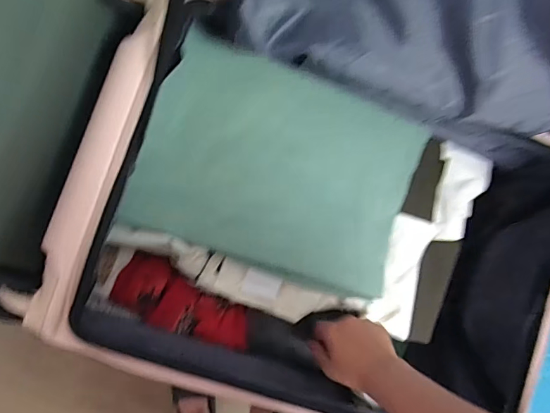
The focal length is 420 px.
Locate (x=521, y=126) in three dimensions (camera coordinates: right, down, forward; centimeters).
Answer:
(27.5, -8.9, 46.9)

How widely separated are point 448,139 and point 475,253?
17.9 centimetres

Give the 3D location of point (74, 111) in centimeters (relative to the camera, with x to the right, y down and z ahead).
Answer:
(-24.1, -11.4, 49.5)

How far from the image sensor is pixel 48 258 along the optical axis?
422mm

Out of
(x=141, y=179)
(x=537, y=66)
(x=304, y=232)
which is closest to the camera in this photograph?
(x=537, y=66)

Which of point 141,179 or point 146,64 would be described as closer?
point 146,64

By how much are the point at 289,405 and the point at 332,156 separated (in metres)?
0.315

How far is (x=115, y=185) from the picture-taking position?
42.6 centimetres

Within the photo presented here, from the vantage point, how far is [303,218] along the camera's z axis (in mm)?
563

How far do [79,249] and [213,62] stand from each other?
10.81 inches

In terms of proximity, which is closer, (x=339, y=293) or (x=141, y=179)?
(x=141, y=179)

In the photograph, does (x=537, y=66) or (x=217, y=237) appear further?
(x=217, y=237)

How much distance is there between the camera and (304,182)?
1.854 ft

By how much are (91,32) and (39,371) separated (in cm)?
91.9

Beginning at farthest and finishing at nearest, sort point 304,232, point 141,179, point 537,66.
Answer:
1. point 304,232
2. point 141,179
3. point 537,66

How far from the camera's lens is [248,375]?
55.4cm

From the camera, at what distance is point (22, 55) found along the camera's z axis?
15.44 inches

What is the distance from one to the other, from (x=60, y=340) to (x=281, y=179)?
318mm

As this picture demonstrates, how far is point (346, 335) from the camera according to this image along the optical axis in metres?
0.517

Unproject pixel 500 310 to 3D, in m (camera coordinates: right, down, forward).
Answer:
(0.307, 0.142, 0.574)

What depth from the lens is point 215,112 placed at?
53.4 cm

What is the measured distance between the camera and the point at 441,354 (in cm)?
64.5

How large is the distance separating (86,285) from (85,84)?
0.803 feet
